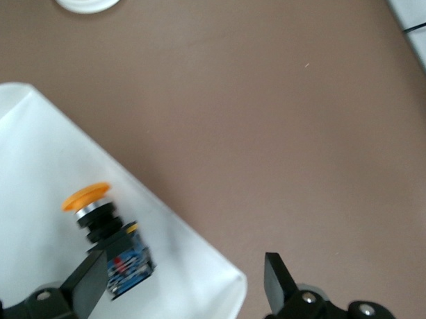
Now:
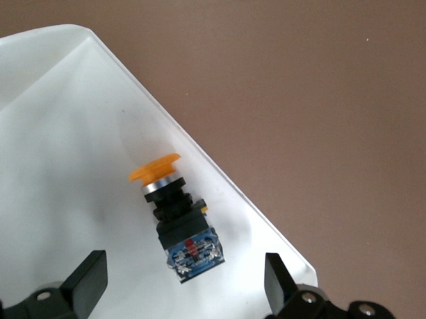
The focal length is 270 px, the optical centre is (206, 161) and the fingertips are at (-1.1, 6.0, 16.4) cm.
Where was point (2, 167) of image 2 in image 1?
out of view
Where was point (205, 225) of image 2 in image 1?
[130, 243]
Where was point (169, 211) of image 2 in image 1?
[98, 233]
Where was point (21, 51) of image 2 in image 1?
out of view
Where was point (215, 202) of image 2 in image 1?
[147, 223]
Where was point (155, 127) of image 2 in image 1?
[91, 162]
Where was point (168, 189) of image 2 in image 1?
[95, 214]
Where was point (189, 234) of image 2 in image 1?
[115, 252]
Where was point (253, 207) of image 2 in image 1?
[183, 223]
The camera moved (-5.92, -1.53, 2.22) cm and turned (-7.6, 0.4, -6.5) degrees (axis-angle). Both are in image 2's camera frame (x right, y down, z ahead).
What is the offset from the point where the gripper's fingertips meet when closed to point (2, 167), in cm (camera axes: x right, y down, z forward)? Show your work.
Match in image 1: out of view, so can't triangulate
Depth: about 19.9 cm
Right of the camera: about -15.2 cm
Down from the camera: about 0.5 cm
From the fingertips = (right, down, depth) - fingertips = (-15.2, 0.5, 19.9) - (-1.1, 6.0, 16.4) = (-14.1, -5.5, 3.5) cm
Would the fingertips close on that exact spot? no
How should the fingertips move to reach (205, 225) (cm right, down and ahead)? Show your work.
Match in image 1: (130, 243)
Lens distortion: small
With the camera's turn undone = (130, 243) rotated by (7.6, -0.4, 6.5) degrees = (124, 197)
Parallax in x = 124 - 205 = -81 px
Pixels from centre = 124 - 206 = -82 px
Depth = (focal length * move right - pixels from centre * move ahead) / parallax = (270 * (-5.92) - (-82) * 2.22) / (-81) = (-1598.4 - (-182.04)) / (-81) = -1416.36 / (-81) = 17.5 cm
Right of the camera = (x - centre x) * depth / focal length = (205 - 206) * 17.5 / 270 = -0.1 cm
Down from the camera = (y - centre y) * depth / focal length = (225 - 161) * 17.5 / 270 = 4.1 cm
From the fingertips = (right, down, depth) - fingertips = (-0.1, 4.1, 17.5) - (-1.1, 6.0, 16.4) = (1.0, -1.9, 1.1) cm
Would the fingertips close on that exact spot? maybe
